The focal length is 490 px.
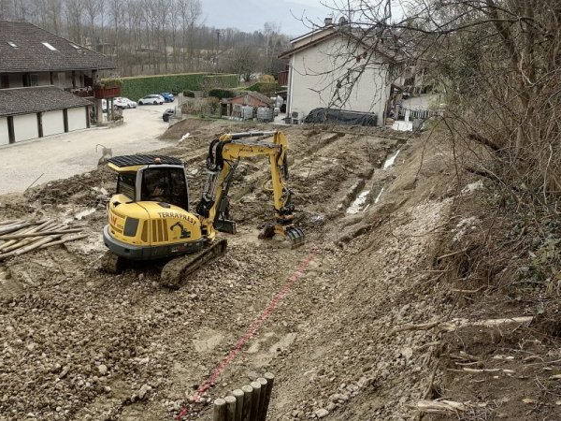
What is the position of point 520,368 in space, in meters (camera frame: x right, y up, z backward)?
(2.37, -1.56, -5.01)

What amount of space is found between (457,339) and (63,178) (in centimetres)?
1967

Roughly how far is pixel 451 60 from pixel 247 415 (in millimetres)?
5716

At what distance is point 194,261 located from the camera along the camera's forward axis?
35.1 feet

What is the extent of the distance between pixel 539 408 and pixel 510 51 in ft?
13.9

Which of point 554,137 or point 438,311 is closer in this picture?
point 554,137

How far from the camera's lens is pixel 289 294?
1059cm

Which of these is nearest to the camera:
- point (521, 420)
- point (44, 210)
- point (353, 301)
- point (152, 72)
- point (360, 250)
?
point (521, 420)

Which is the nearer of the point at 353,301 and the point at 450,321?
the point at 450,321

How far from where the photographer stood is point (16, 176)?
844 inches

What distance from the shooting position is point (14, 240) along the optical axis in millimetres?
12478

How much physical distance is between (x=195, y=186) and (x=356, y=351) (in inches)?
489

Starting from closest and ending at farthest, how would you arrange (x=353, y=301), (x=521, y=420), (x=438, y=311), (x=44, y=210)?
(x=521, y=420) → (x=438, y=311) → (x=353, y=301) → (x=44, y=210)

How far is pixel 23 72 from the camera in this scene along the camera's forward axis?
3062 cm

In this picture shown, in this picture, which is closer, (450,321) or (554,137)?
(554,137)

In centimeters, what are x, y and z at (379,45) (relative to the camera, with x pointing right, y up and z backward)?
(104, 175, -527)

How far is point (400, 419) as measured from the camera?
524 centimetres

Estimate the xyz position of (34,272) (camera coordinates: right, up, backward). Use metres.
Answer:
(-5.71, -1.44, -11.13)

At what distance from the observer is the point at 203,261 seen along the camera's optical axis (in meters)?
11.1

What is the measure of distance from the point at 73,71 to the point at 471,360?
36660mm

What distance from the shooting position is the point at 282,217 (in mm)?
13318

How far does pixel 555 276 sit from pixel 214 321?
6233mm

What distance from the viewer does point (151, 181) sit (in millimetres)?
10557
